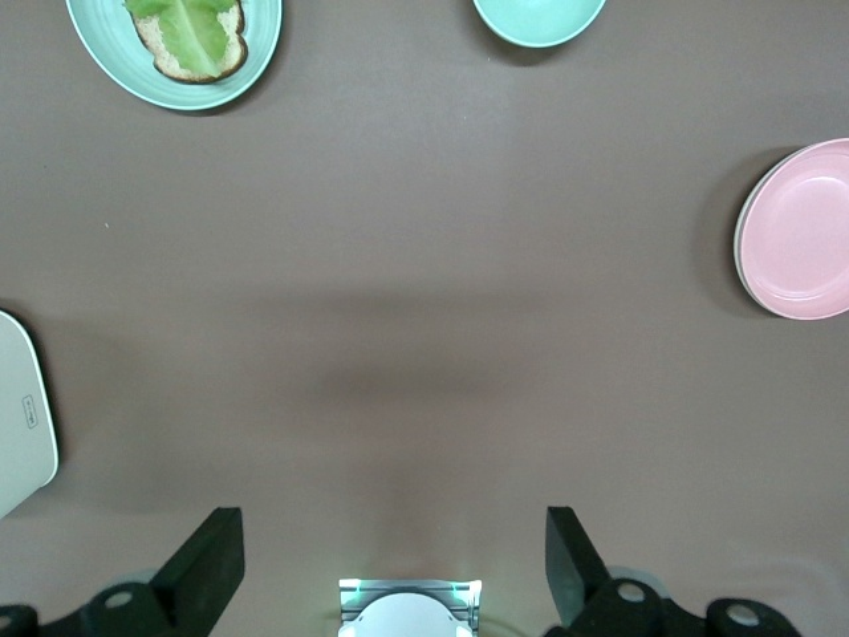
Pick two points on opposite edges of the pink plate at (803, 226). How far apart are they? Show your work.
True size ≈ 18.6 cm
Edges: (790, 154), (790, 319)
Size in the image = 319 − 154 = 165 px
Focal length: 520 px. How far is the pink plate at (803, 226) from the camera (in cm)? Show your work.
Distance = focal length × true size ÷ size in the image = 520 × 18.6 ÷ 165 = 58.6 cm
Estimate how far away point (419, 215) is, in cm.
56.7
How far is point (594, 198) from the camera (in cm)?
56.9
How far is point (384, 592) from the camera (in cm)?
70.9
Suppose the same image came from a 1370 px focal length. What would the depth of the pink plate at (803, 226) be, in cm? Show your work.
Distance = focal length × true size ÷ size in the image = 1370 × 18.6 ÷ 165 = 154.4 cm
